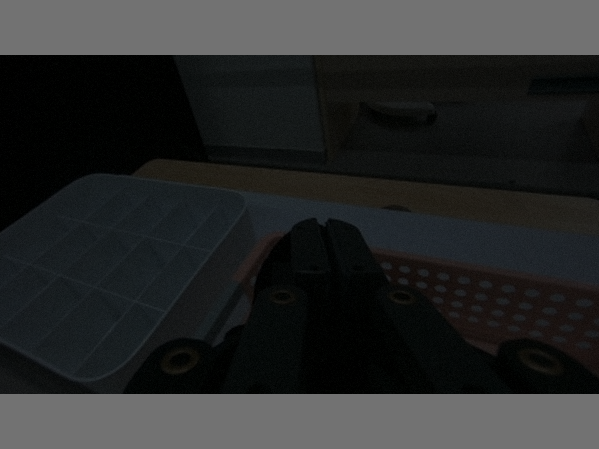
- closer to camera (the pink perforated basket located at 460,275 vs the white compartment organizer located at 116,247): pink perforated basket
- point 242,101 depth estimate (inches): 62.2
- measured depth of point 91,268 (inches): 15.1
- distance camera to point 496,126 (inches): 64.3
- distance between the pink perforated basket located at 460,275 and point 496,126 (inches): 68.0
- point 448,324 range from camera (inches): 2.5
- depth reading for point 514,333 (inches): 10.4
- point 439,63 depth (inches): 47.3
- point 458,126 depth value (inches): 66.7
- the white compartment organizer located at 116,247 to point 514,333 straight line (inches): 17.7
